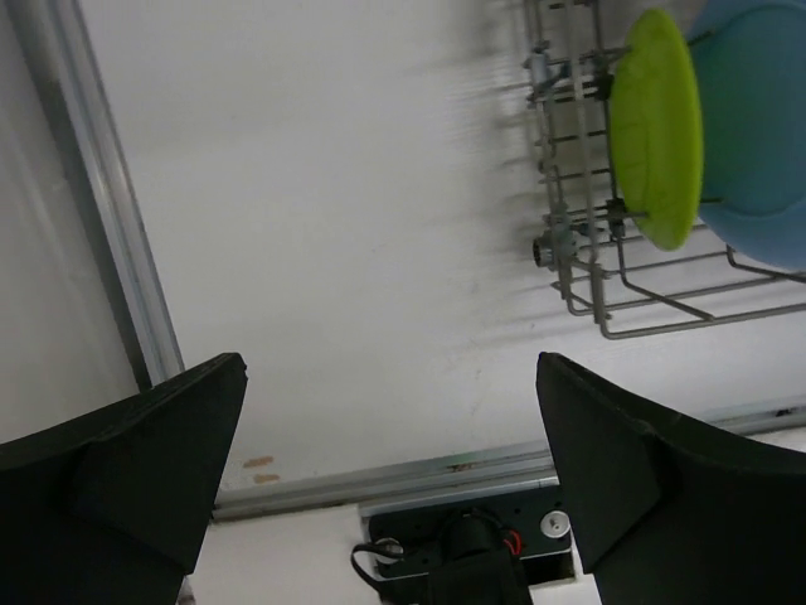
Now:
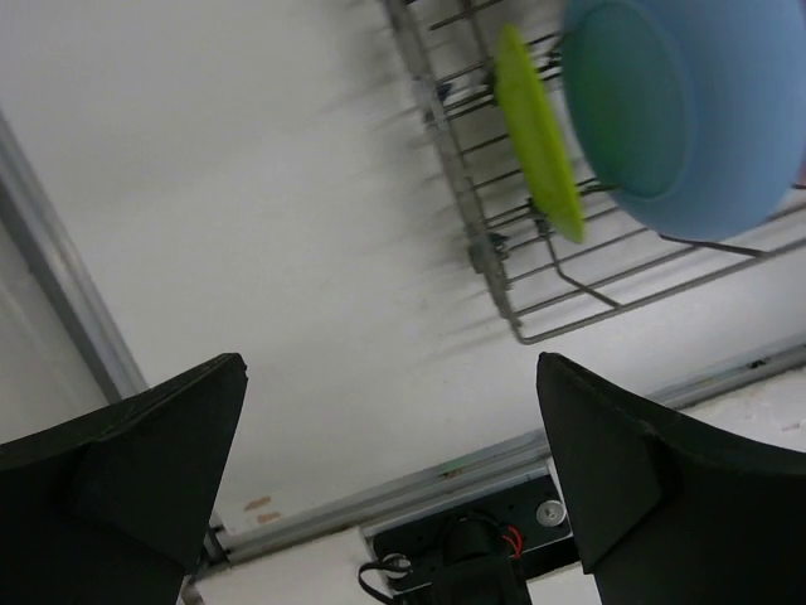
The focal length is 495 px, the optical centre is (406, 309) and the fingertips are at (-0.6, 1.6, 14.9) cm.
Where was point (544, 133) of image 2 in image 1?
[684, 122]
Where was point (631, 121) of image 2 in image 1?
[758, 134]
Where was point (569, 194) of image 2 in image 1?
[691, 192]
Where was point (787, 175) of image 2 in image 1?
out of view
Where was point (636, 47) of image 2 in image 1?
[792, 54]
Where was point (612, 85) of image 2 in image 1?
[747, 93]
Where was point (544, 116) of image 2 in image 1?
[692, 104]
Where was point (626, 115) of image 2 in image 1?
[754, 127]
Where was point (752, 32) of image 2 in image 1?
out of view
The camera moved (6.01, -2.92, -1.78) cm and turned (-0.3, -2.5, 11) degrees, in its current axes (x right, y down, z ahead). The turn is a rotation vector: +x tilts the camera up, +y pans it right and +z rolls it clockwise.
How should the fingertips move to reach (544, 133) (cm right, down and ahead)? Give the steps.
Match in image 1: (684, 122)
Lens distortion: small
Corrected for the turn = (684, 122) rotated by (0.3, 2.5, -11) degrees = (671, 61)
Shift in x = 671 - 544 = 127 px
Pixels from centre = 671 - 406 = 265 px
Depth = (focal length · move right - pixels from centre · move ahead) / shift = (495 · 6.01 - 265 · (-1.78)) / 127 = (2974.95 - (-471.7)) / 127 = 3446.65 / 127 = 27.1 cm
Right of the camera = (x - centre x) · depth / focal length = (544 - 406) · 27.1 / 495 = 7.6 cm
Down from the camera = (y - centre y) · depth / focal length = (133 - 309) · 27.1 / 495 = -9.6 cm
From the fingertips = (right, down, depth) - fingertips = (7.6, -9.6, 27.1) - (-0.6, 1.6, 14.9) = (8.2, -11.2, 12.2) cm
Would the fingertips close on that exact spot? no
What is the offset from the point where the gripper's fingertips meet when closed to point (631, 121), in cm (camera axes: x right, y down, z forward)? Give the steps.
Match in image 1: (758, 134)
Lens distortion: small
Corrected for the turn = (758, 134) rotated by (0.3, 2.5, -11) degrees = (750, 57)
Shift in x = 750 - 631 = 119 px
Pixels from centre = 750 - 406 = 344 px
Depth = (focal length · move right - pixels from centre · move ahead) / shift = (495 · 6.01 - 344 · (-1.78)) / 119 = (2974.95 - (-612.32)) / 119 = 3587.27 / 119 = 30.1 cm
Right of the camera ≈ 13.9 cm
Down from the camera ≈ -11.6 cm
From the fingertips = (right, down, depth) - fingertips = (13.9, -11.6, 30.1) - (-0.6, 1.6, 14.9) = (14.5, -13.2, 15.2) cm
Would the fingertips close on that exact spot? no
